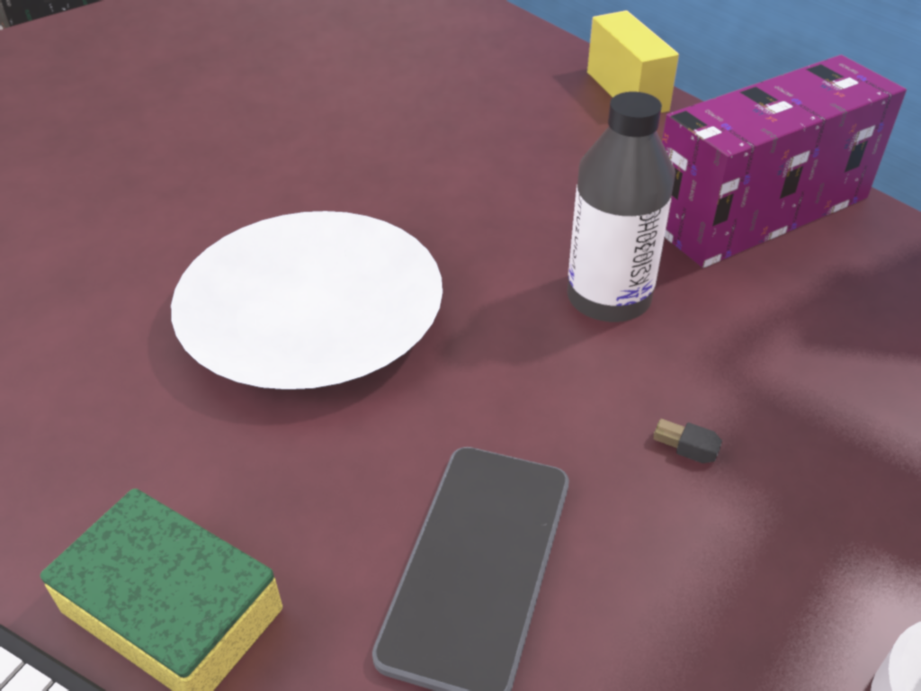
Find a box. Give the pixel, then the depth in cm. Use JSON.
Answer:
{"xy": [775, 156], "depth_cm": 62.1}

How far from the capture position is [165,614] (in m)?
0.428

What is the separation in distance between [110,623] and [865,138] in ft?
1.918

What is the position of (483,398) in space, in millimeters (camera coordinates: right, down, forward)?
(14, 33, 571)

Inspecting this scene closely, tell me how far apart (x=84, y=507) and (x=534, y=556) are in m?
0.252

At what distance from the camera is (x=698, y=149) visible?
617mm

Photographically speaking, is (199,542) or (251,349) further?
(251,349)

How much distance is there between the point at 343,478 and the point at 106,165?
39.6 centimetres

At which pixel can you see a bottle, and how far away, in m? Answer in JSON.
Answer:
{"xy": [621, 213], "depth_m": 0.558}

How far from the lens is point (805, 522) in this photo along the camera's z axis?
503 mm

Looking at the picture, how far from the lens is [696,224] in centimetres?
64.7

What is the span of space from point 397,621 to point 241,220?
368 millimetres

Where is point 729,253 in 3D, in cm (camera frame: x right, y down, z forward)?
(19.5, -6.7, 66.6)

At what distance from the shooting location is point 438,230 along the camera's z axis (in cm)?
69.4

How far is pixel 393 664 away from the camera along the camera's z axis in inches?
17.23

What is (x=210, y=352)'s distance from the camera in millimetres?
578

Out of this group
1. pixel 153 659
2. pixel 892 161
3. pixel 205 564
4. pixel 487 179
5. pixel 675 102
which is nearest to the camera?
pixel 153 659

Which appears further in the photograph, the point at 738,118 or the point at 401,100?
the point at 401,100

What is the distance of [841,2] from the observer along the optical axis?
954 millimetres
